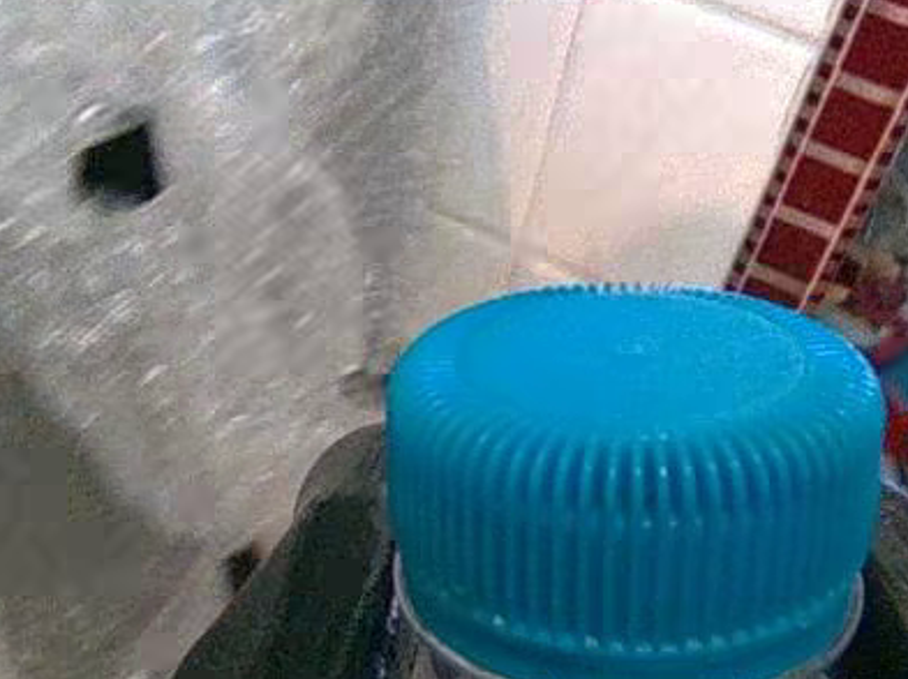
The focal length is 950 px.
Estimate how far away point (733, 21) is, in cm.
57.9
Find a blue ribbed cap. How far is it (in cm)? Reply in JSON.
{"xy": [636, 469], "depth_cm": 5.5}
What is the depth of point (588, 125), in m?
0.658
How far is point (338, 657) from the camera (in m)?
0.062
